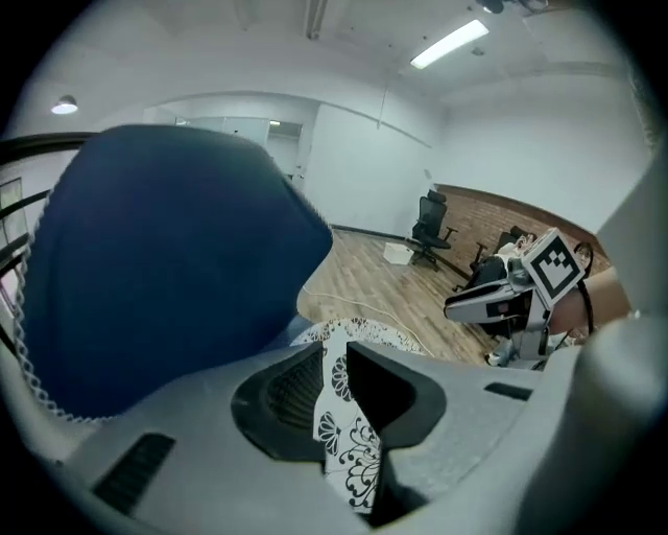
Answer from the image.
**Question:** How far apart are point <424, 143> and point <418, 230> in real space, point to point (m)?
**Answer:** about 2.0 m

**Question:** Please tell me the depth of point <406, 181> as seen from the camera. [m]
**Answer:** about 2.9 m

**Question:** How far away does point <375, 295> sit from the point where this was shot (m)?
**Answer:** about 1.4 m

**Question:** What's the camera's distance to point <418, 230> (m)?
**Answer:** about 2.3 m

